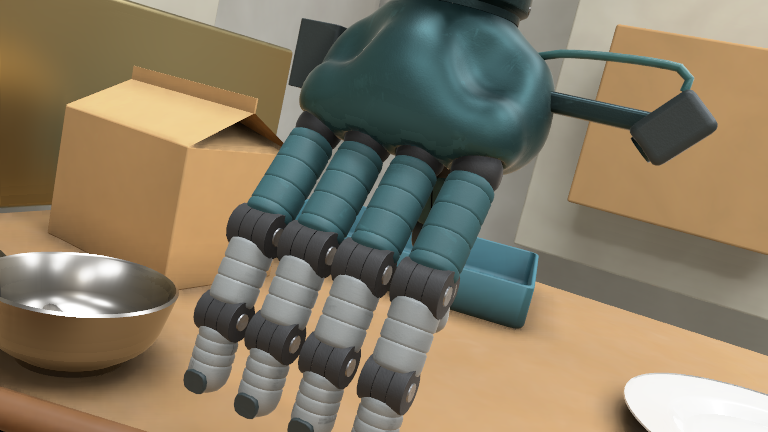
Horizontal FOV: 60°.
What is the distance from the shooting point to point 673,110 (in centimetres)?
23.6

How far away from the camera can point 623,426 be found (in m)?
0.525

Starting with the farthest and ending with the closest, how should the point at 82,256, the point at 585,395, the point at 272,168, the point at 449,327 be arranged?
the point at 449,327 > the point at 585,395 > the point at 82,256 > the point at 272,168

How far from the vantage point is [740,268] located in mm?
2406

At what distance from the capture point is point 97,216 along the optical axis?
2.042ft

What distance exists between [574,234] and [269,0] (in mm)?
1527

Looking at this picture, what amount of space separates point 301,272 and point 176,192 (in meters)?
0.363

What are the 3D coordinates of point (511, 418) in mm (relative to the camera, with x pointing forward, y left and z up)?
(492, -94, -150)

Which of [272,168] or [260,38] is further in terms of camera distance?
[260,38]

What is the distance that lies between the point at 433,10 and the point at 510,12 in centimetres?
3.3

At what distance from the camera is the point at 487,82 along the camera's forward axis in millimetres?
248

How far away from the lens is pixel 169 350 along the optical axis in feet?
1.548

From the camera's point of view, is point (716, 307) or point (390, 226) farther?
point (716, 307)

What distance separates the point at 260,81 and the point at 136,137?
0.484 metres

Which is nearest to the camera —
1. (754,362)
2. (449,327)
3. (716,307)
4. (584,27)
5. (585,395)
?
(585,395)

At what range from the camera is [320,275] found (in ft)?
0.783

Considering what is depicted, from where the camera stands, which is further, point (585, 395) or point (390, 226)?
point (585, 395)

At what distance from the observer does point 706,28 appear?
2400 millimetres

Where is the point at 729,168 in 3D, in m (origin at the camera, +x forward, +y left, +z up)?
(2.151, -1.119, 0.154)

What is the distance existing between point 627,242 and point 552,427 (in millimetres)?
2219

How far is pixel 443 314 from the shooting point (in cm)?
22.6

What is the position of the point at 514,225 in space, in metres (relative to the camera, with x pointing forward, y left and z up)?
(3.257, -0.640, -0.047)

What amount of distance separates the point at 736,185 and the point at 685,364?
1.650 metres
